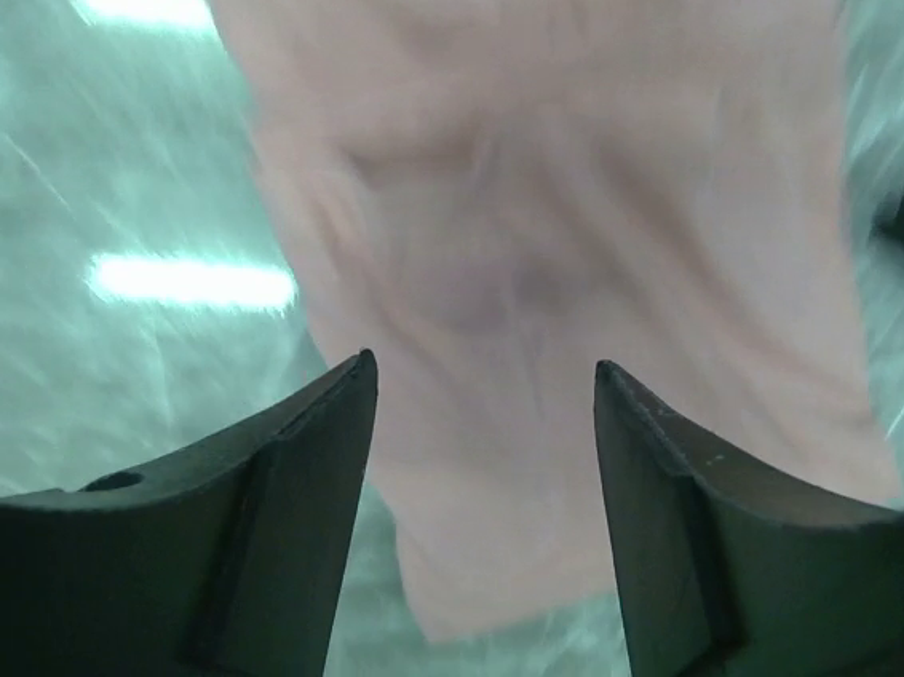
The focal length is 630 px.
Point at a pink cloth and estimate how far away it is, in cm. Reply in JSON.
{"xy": [548, 134], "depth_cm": 21.6}
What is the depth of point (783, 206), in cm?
25.4
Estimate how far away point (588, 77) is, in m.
0.21
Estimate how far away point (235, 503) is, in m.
0.08
